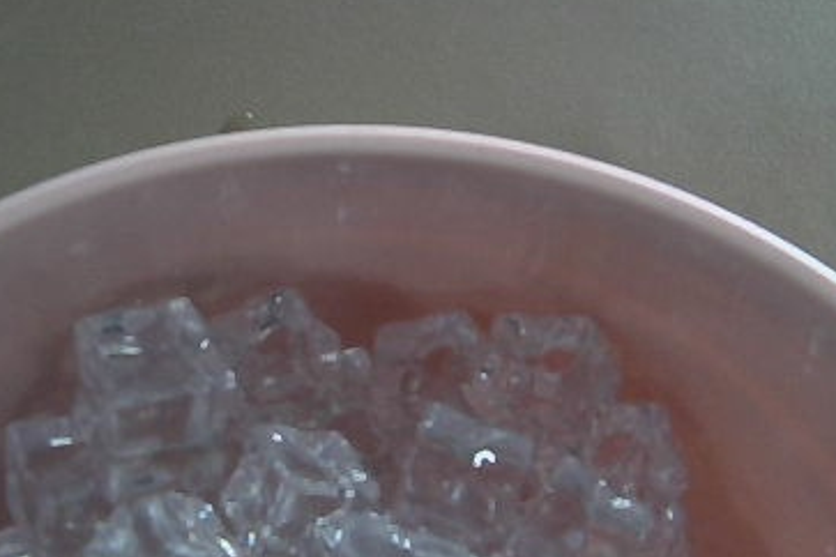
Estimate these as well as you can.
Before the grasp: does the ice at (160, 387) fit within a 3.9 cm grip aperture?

yep

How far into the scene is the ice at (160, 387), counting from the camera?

0.180 m

